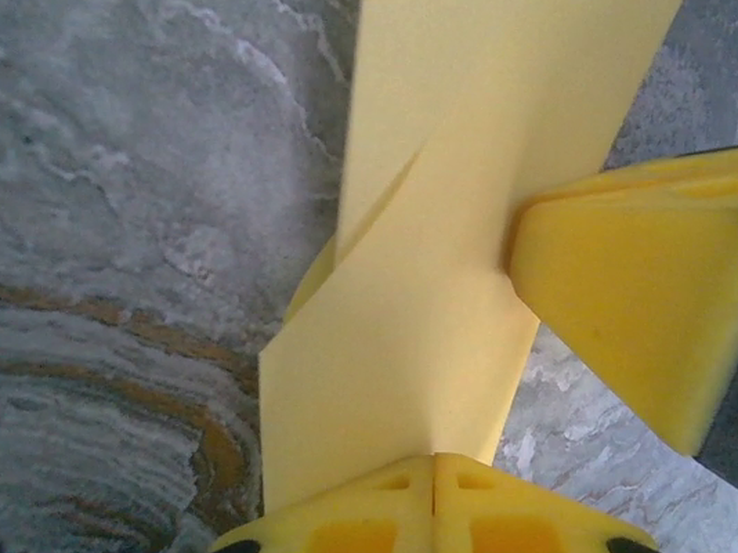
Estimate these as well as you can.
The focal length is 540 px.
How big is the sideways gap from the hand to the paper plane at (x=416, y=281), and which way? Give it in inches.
left: 0.1 inches
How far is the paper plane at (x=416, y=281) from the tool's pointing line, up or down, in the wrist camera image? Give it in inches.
up: 1.5 inches
